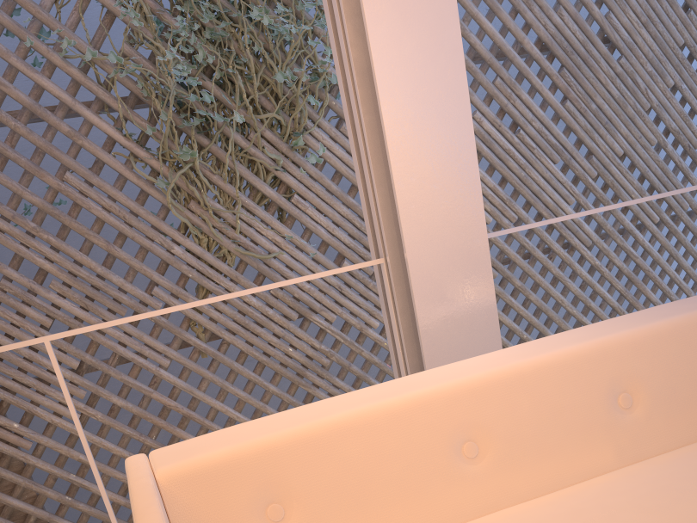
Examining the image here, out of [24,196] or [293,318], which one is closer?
[24,196]

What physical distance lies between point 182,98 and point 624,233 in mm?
2093

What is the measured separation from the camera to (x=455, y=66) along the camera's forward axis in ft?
4.10

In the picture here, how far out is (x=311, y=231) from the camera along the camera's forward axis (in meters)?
2.91

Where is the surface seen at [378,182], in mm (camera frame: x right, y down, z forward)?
(50, -118, 1289)

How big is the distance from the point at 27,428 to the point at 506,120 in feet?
10.9

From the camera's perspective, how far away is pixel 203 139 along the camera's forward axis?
2702 millimetres

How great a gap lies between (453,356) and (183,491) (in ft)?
2.07

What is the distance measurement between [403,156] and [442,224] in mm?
117

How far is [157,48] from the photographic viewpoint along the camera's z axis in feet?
8.71

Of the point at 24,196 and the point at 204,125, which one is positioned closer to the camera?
the point at 24,196

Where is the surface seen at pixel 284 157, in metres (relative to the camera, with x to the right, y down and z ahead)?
(-0.22, -0.33, 2.82)

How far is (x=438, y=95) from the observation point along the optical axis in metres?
1.24

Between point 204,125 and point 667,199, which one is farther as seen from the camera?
point 667,199

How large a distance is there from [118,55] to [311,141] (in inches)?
26.3

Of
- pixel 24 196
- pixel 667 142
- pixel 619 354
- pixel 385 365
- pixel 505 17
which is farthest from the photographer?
pixel 667 142

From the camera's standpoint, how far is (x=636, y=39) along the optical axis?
3.53 m

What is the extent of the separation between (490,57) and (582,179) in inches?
25.4

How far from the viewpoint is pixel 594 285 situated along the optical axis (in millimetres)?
3412

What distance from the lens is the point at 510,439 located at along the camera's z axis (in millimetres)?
823

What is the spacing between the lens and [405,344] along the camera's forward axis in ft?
4.25

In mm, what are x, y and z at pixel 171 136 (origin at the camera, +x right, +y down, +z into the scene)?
(-578, -374, 2654)

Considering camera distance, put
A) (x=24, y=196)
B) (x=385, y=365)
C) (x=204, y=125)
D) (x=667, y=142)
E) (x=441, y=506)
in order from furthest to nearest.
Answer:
(x=667, y=142)
(x=385, y=365)
(x=204, y=125)
(x=24, y=196)
(x=441, y=506)
